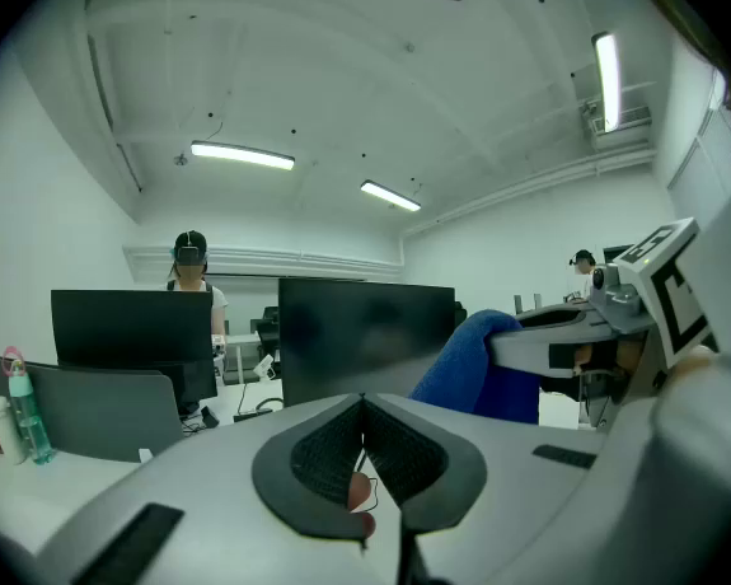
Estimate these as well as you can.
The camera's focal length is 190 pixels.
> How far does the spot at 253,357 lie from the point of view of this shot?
About 8.8 ft.
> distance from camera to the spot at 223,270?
Around 8.8 ft.
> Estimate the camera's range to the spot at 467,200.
Looks like 10.5 ft.
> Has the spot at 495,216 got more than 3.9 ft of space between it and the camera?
Yep
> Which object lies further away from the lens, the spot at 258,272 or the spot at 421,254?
My answer is the spot at 421,254.
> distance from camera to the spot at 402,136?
Roughly 7.4 ft.
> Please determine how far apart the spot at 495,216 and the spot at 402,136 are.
roughly 6.5 ft
